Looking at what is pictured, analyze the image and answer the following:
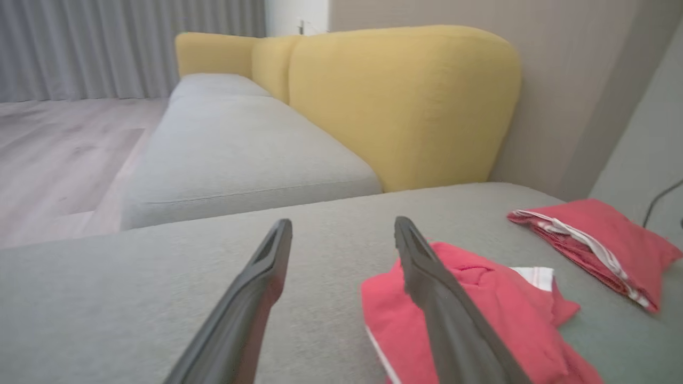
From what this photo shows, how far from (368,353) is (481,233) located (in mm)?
256

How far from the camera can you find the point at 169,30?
9.092 feet

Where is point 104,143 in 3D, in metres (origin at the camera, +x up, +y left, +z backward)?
(0.382, 1.514, -1.602)

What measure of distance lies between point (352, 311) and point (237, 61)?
2.750m

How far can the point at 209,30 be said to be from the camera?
2921 millimetres

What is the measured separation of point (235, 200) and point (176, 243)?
0.211 m

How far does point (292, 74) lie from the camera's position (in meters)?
1.368

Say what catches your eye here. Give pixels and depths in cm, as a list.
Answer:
- yellow backrest [406,101]: 61.7 cm

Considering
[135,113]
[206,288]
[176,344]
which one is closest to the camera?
[176,344]

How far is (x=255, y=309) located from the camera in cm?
7.0

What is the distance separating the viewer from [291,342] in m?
0.207

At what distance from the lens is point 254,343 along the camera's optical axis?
6.7 centimetres

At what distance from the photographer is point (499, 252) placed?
33.6 centimetres

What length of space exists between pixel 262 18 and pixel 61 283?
3.741m

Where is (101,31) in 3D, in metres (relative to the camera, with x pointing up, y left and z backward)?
(1.774, 2.478, -2.519)

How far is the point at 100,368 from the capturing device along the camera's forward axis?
176 mm

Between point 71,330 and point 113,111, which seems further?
point 113,111

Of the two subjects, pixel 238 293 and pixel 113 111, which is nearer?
pixel 238 293
